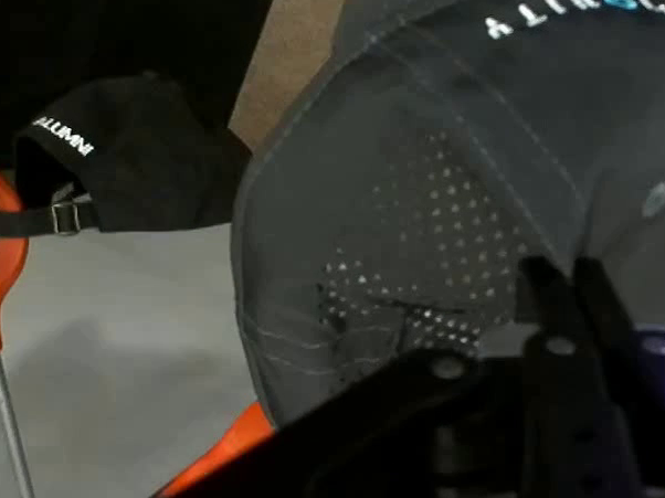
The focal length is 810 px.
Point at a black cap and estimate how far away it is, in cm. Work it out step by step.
Location: (124, 169)
Edges: (114, 79), (121, 231)
Size in pixels = sqrt((121 - 114)^2 + (231 - 79)^2) = 152 px
Real size ≈ 10.9 cm
Distance from the camera = focal length * real size / size in pixels = 810 * 10.9 / 152 = 58.1 cm
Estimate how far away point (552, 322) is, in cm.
13.8
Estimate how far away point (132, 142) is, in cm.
54.7
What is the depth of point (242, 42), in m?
1.529
